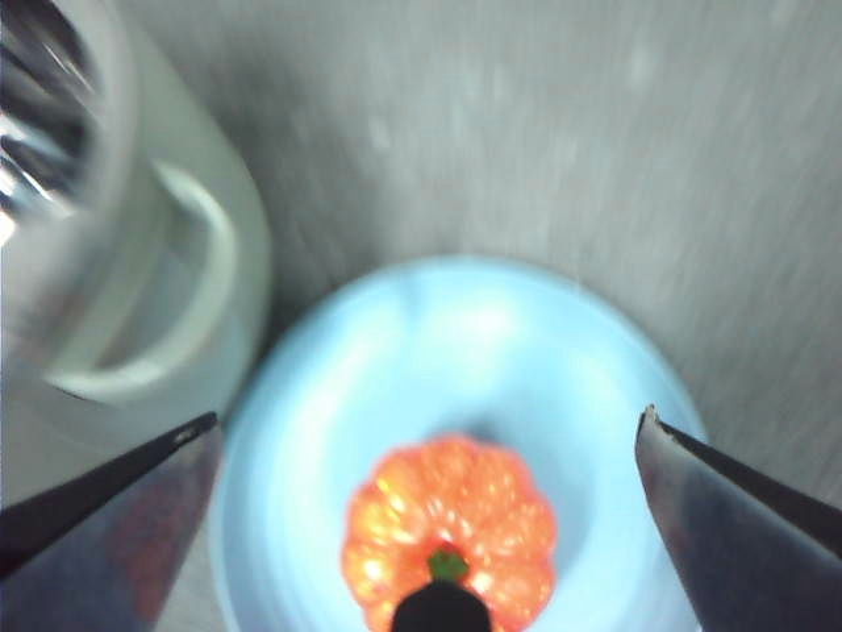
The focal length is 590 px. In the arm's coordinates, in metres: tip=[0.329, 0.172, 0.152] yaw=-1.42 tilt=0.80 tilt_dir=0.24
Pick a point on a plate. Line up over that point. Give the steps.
Plate: at (447, 342)
Spot straight below the gripper: (449, 483)
Gap right in the picture ≈ -0.003 m
Gap up in the picture ≈ 0.072 m
Picture right, in the arm's axes = (cos(yaw), sin(yaw)) = (cos(-1.42), sin(-1.42)) = (0.150, -0.989)
Picture up, in the arm's axes = (-sin(yaw), cos(yaw)) = (0.989, 0.150)
Move = gap right · picture right + gap up · picture up = -0.003 · (0.150, -0.989) + 0.072 · (0.989, 0.150) = (0.071, 0.014) m
Target = tip + move = (0.329, 0.172) + (0.071, 0.014) = (0.400, 0.186) m
Length of the move = √(0.071² + 0.014²) = 0.072 m
Lined up to begin with (within 0.02 m)? 0.072 ≥ 0.02, so no
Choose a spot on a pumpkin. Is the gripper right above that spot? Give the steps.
Pumpkin: at (450, 528)
Spot straight below the gripper: (449, 483)
Gap right in the picture ≈ 0.000 m
Gap up in the picture ≈ -0.015 m
Picture right, in the arm's axes = (cos(yaw), sin(yaw)) = (cos(-1.42), sin(-1.42)) = (0.150, -0.989)
Picture up, in the arm's axes = (-sin(yaw), cos(yaw)) = (0.989, 0.150)
Move = gap right · picture right + gap up · picture up = 0.000 · (0.150, -0.989) + (-0.015) · (0.989, 0.150) = (-0.015, -0.002) m
Target = tip + move = (0.329, 0.172) + (-0.015, -0.002) = (0.314, 0.170) m
Length of the move = √((-0.015)² + (-0.002)²) = 0.015 m
Lined up (within 0.02 m)? 0.015 < 0.02, so yes
